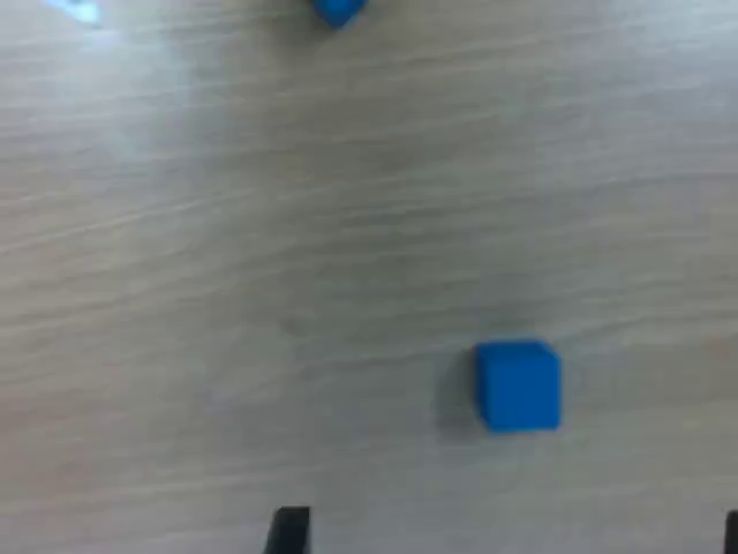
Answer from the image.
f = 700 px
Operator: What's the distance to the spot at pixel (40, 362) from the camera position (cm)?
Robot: 26.3 centimetres
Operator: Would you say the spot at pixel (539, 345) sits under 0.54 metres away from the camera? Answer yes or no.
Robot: Yes
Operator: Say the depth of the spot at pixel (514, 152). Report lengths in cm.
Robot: 26.1 centimetres
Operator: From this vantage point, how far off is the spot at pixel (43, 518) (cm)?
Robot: 27.0 centimetres
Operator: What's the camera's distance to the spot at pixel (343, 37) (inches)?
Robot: 10.0 inches
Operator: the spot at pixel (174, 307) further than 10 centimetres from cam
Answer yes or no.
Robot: Yes
